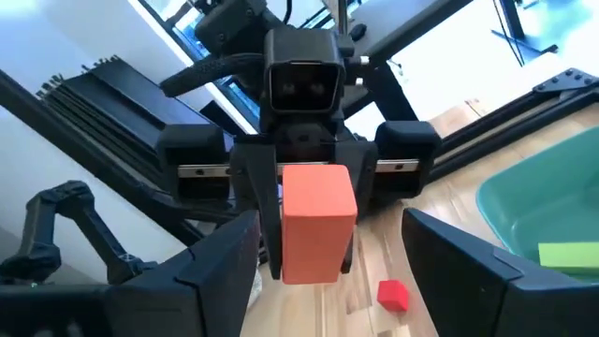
Query: What distance separates the yellow-green flat block from the camera, in cm?
Result: 31.5 cm from the camera.
Query: What distance separates the green bin from the camera, in cm?
Result: 37.9 cm from the camera.
Query: What distance separates the bar from the camera, in cm?
Result: 13.0 cm from the camera.
Query: What does the bar measure across, in cm?
Result: Around 3.2 cm across.
